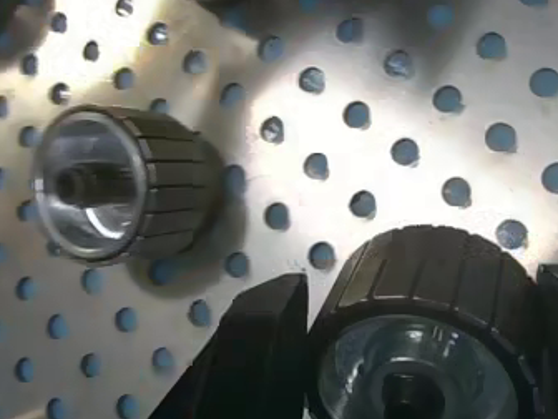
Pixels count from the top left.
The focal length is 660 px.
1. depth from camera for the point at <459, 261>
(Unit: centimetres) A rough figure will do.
Maybe 10 cm.
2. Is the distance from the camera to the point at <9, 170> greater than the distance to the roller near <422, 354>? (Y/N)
Y.
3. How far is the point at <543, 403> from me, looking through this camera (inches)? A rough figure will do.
I'd estimate 4 in.
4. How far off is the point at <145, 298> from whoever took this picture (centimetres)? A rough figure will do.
It's roughly 16 cm from the lens.
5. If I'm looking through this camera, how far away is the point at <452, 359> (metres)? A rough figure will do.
Depth: 0.09 m.
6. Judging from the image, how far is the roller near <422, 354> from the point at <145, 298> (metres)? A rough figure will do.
About 0.09 m apart.
